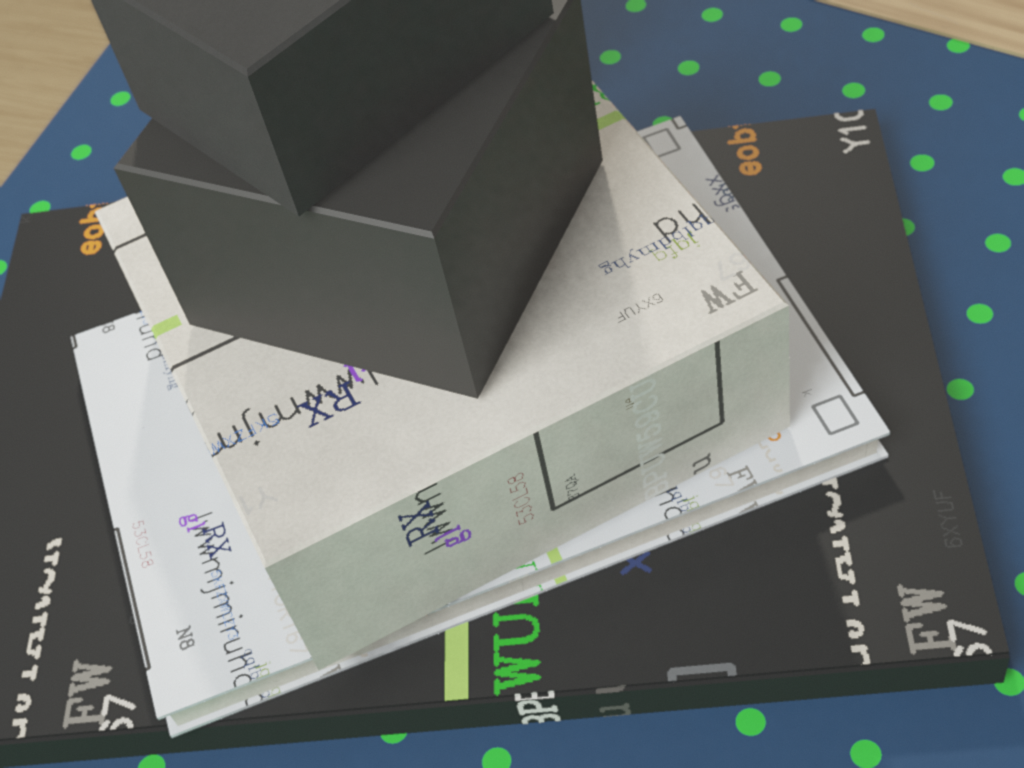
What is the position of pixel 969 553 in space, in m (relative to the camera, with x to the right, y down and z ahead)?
(0.100, 0.037, 0.337)

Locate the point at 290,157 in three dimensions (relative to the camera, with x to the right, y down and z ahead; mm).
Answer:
(-39, -40, 272)

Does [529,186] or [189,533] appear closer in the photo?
[529,186]

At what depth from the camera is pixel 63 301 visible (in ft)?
1.40

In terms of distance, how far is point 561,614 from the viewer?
0.34 metres

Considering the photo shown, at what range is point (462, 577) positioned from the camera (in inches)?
13.04

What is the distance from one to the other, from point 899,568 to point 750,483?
0.04m

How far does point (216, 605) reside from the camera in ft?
1.13

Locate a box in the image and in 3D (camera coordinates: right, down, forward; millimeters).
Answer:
(395, 228), at (-21, -28, 278)

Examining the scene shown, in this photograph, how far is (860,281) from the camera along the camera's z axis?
388mm

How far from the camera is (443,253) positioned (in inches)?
11.03

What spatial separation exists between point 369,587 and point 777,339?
100 mm

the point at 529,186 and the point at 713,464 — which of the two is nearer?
the point at 529,186

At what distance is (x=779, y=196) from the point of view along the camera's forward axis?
0.41m

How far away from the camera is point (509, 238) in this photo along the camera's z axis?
30.8cm

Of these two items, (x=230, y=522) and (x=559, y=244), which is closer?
(x=559, y=244)

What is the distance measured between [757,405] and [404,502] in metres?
0.09

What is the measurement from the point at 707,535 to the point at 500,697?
0.196 ft
